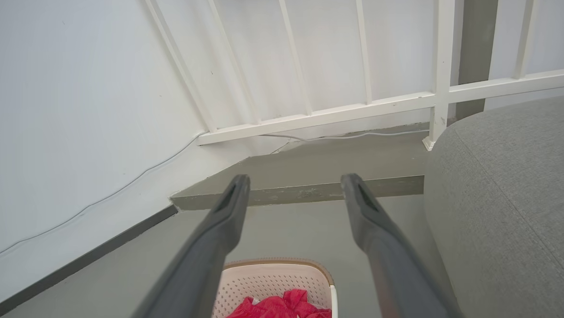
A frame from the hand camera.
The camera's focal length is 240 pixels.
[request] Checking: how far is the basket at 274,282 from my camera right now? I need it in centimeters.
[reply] 50.7
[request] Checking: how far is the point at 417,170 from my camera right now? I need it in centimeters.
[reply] 66.5
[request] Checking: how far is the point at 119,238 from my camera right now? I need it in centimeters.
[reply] 89.2
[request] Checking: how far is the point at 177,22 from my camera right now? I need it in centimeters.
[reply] 78.6
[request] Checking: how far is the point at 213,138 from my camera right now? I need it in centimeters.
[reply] 90.4
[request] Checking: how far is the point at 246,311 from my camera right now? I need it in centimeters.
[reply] 48.8
